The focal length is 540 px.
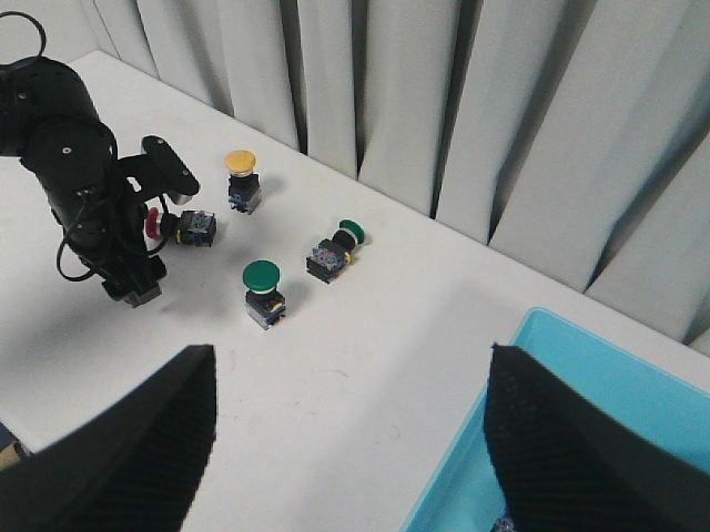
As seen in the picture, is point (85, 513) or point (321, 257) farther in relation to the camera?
point (321, 257)

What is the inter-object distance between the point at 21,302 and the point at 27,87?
0.322 metres

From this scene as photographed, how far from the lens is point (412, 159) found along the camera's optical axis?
0.670 m

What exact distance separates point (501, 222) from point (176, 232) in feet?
1.274

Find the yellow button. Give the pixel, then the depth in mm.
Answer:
(241, 166), 661 mm

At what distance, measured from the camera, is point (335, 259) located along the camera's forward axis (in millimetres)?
636

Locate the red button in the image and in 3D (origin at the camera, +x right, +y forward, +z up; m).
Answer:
(168,227), at (-0.220, 0.658, 0.031)

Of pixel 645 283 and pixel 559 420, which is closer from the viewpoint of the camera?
pixel 559 420

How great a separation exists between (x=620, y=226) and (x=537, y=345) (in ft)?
0.511

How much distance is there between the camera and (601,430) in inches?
3.19

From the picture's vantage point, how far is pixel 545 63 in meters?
0.501

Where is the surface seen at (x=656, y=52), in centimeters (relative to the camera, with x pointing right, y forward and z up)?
(22.9, 41.5, 15.1)

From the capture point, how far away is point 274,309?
0.580 m

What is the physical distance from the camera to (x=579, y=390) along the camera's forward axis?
21.23 inches

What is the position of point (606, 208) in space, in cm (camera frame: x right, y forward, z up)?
(25.2, 54.5, 4.4)

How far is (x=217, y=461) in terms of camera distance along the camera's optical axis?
51.0 cm

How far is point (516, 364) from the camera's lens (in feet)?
0.338

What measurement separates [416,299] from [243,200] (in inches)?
9.92

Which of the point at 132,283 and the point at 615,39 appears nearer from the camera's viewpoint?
the point at 615,39
